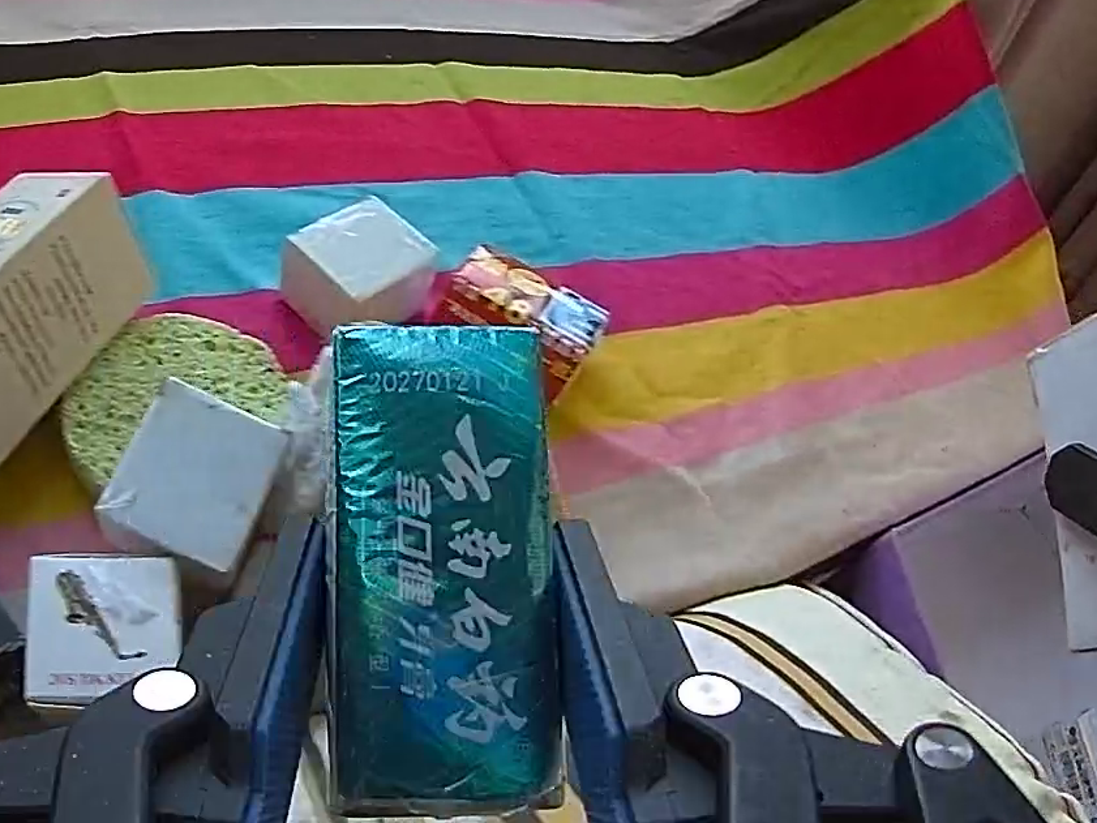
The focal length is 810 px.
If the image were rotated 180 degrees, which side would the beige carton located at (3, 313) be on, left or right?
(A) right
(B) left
A
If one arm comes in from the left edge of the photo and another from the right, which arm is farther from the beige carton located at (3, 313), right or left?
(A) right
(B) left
A
